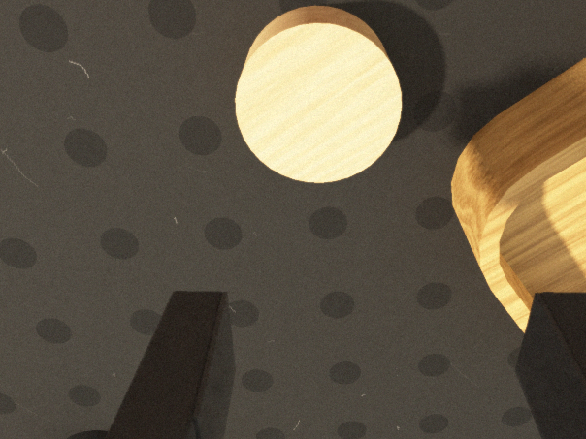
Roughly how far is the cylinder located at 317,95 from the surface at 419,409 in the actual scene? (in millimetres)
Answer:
158 mm
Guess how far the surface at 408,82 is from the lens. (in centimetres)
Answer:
16.5 cm
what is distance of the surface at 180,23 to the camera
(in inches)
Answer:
6.2 in
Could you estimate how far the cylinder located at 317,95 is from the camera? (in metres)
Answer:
0.145 m
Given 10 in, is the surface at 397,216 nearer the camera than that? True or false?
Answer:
true
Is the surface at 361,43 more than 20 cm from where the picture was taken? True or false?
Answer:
false
